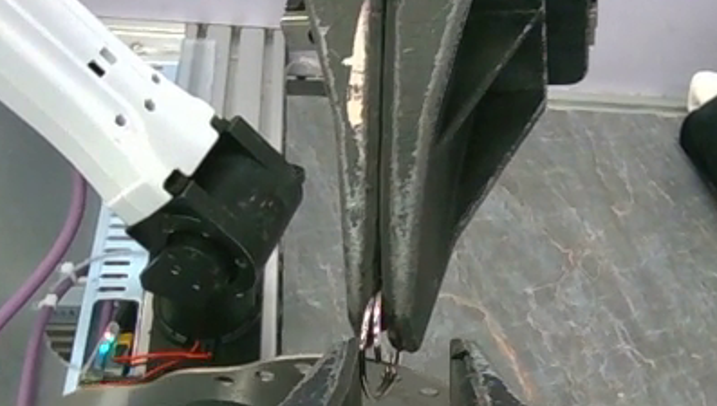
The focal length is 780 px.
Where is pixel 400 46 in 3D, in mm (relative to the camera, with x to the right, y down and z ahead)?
(8, -28, 142)

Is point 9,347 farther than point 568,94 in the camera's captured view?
No

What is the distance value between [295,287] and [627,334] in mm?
241

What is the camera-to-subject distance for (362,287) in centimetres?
14.6

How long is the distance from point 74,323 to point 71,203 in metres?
0.101

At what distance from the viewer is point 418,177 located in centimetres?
14.2

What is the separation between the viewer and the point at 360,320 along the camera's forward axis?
0.147 metres

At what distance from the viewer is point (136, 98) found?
1.304 ft

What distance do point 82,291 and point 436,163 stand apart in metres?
0.437

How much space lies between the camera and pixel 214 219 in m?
0.401

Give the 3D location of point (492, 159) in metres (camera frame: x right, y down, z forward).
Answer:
(0.031, -0.010, 0.178)

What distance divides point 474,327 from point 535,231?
0.109m

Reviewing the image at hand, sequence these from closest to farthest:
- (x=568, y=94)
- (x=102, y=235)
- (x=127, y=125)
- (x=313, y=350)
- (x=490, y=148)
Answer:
(x=490, y=148)
(x=127, y=125)
(x=313, y=350)
(x=102, y=235)
(x=568, y=94)

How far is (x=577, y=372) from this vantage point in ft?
1.716

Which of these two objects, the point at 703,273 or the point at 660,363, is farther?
the point at 703,273

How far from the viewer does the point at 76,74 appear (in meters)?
0.383

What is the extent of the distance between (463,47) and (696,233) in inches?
20.57

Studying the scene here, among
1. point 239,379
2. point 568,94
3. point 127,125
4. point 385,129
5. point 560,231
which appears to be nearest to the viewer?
point 385,129

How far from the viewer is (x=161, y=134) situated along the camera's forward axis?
401mm

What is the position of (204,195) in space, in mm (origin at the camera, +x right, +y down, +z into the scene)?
(-77, -3, 403)

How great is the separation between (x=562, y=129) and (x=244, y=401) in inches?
14.94

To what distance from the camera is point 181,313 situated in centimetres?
47.1

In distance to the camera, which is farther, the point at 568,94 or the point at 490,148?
the point at 568,94
